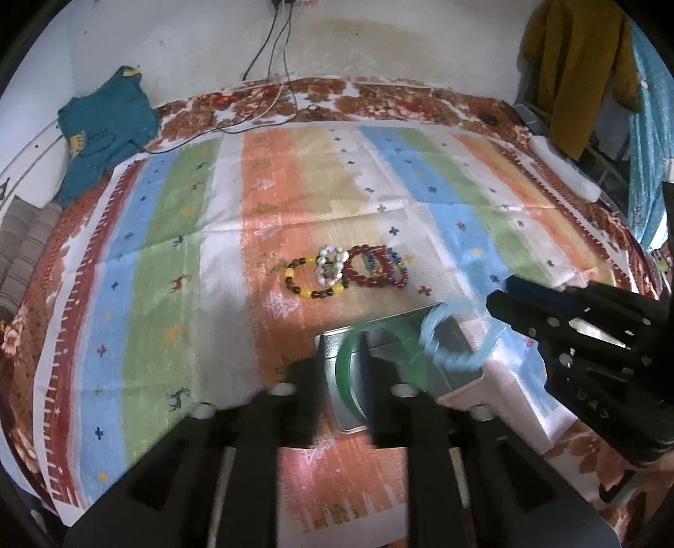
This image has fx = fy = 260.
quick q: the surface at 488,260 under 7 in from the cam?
No

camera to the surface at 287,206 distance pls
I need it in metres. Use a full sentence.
The surface at 287,206 has a depth from the camera of 0.418 m.

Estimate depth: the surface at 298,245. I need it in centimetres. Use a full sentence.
The camera is separated from the surface at 298,245 by 36.8 cm.

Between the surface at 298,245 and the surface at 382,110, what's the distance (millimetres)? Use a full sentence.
Measured in 3D, the distance from the surface at 298,245 to the surface at 382,110 is 694 mm.

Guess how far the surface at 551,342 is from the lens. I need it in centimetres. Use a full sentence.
From the viewpoint of this photo, the surface at 551,342 is 9.2 cm away.

